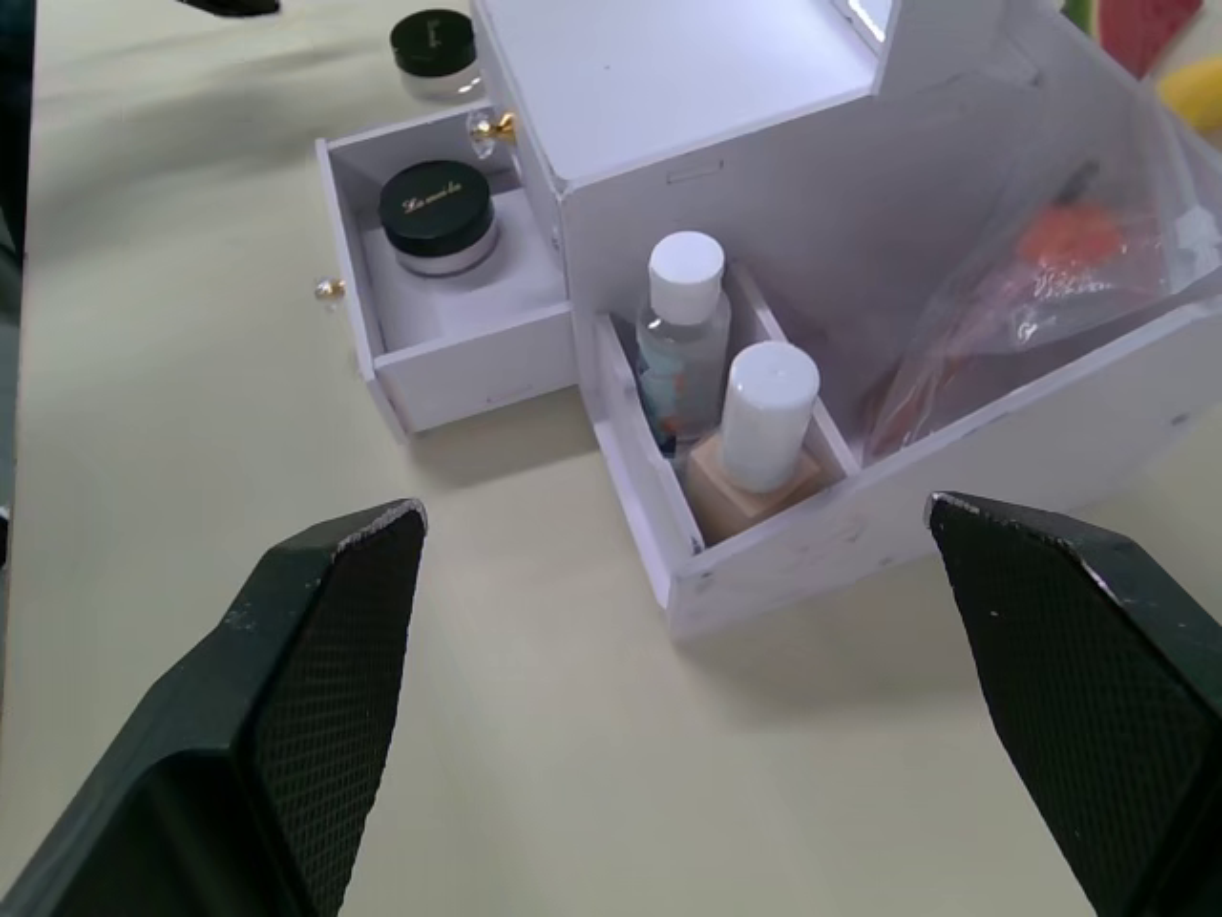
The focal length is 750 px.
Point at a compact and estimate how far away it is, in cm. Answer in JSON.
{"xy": [434, 209], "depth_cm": 36.4}
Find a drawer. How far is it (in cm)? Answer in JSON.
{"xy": [451, 348], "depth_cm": 31.0}
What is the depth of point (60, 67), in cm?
49.1
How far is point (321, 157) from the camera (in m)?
0.358
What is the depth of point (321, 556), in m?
0.073
